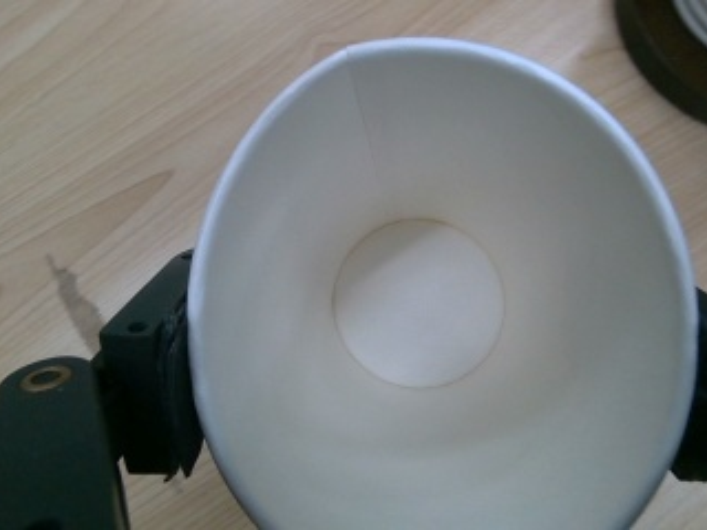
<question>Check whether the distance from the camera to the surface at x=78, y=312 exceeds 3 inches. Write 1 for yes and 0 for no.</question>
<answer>1</answer>
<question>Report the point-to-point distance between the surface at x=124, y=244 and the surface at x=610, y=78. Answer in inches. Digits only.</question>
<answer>7.5</answer>
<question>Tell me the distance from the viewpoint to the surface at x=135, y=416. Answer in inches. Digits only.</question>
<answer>2.8</answer>
